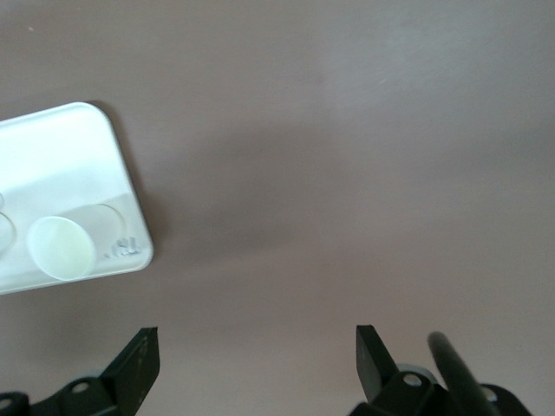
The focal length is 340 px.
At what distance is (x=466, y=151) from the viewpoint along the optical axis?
37.5cm

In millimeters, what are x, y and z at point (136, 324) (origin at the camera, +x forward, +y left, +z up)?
(486, 208, -168)

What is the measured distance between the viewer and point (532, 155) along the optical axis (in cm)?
37.0

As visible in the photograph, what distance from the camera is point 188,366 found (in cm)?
49.9

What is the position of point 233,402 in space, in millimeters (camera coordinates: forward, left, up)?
(511, 70, -297)

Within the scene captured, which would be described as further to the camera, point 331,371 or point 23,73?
point 331,371

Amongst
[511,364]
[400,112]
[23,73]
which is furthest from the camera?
[511,364]

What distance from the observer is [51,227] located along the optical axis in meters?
0.36

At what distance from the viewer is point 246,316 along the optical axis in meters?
0.46

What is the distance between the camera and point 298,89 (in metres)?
0.37

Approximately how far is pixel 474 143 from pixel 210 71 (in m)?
0.31

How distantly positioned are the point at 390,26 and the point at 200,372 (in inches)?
20.36

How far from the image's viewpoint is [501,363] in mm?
449

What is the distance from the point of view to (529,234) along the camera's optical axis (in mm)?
396

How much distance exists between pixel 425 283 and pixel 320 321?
14.5 centimetres

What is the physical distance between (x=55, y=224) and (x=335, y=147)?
322 mm

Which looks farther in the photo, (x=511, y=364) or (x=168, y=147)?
(x=511, y=364)

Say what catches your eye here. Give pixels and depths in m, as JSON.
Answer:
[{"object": "cup", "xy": [62, 246], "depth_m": 0.368}, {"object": "tray", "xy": [70, 147], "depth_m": 0.411}]
